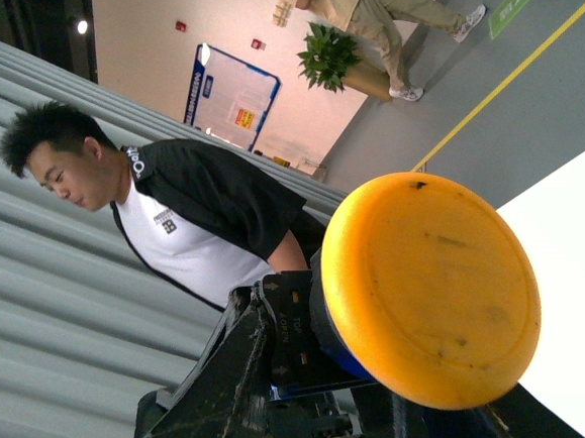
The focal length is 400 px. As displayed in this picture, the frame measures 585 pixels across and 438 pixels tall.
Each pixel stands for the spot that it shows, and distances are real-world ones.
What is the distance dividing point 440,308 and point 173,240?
1022 millimetres

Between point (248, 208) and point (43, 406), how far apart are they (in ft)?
3.483

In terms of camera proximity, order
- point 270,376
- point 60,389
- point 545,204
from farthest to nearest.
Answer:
point 60,389, point 545,204, point 270,376

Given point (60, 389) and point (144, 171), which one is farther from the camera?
point (60, 389)

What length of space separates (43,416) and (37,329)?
0.979 ft

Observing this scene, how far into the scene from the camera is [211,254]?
1046 mm

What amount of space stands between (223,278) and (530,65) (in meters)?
1.871

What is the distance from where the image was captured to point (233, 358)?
0.248 feet

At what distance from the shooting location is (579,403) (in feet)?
1.271

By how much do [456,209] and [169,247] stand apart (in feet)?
3.406

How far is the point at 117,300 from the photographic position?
1.583m

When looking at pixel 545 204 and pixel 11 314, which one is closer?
pixel 545 204

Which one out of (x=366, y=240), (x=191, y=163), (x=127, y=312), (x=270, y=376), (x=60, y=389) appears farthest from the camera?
(x=127, y=312)

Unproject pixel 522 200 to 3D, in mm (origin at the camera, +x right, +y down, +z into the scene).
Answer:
(331, -27, 569)

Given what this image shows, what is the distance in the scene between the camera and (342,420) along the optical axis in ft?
0.574

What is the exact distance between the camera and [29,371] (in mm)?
1389

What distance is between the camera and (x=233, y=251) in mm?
1050

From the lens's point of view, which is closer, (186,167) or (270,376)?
(270,376)

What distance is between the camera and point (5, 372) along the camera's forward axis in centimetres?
136.8

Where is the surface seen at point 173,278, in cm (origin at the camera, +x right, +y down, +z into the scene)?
(-33.0, 16.4, 111.9)

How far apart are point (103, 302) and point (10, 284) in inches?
13.12

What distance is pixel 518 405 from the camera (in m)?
0.066

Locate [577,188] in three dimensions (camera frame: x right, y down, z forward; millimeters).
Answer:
(351, -38, 484)
